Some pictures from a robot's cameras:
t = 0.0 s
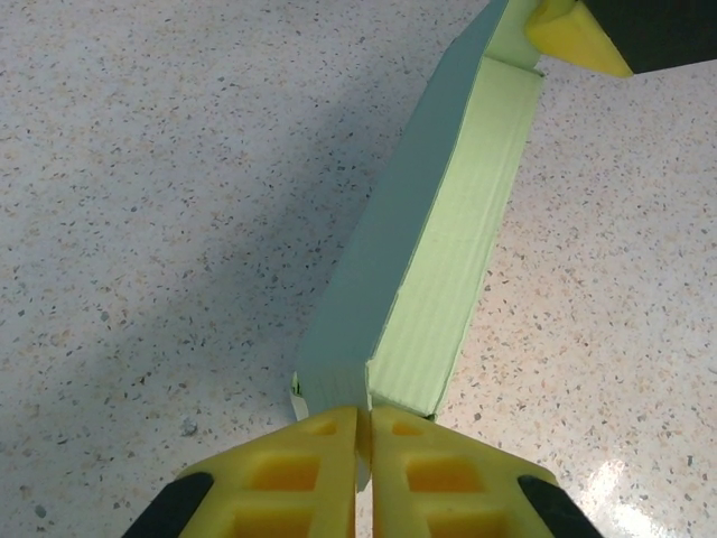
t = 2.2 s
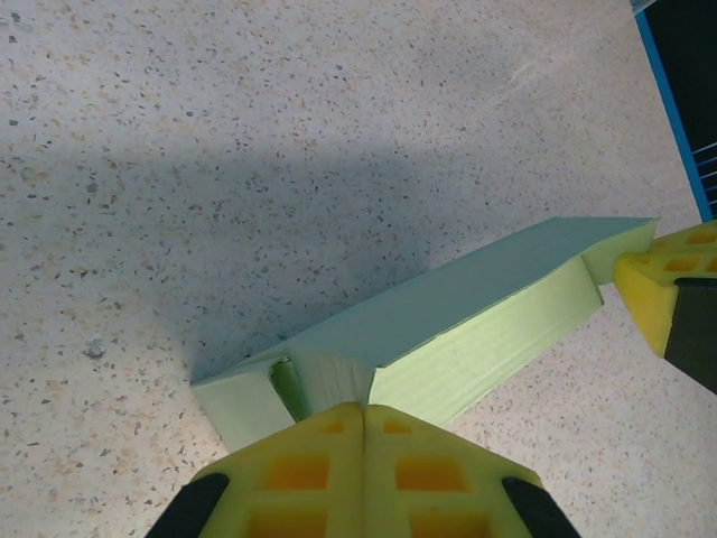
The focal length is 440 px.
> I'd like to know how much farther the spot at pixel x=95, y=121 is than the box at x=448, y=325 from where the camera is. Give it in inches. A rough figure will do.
3 inches
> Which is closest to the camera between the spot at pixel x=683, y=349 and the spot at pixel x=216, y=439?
the spot at pixel x=683, y=349
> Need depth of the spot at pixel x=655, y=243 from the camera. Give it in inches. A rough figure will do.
7 inches
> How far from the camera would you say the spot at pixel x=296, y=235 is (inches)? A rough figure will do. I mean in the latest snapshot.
9 inches
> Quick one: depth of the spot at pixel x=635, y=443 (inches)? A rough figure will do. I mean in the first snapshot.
9 inches
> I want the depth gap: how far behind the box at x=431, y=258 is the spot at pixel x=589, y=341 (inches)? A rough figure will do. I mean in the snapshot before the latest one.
4 inches
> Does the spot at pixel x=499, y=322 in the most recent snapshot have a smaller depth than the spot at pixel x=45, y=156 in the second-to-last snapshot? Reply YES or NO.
YES
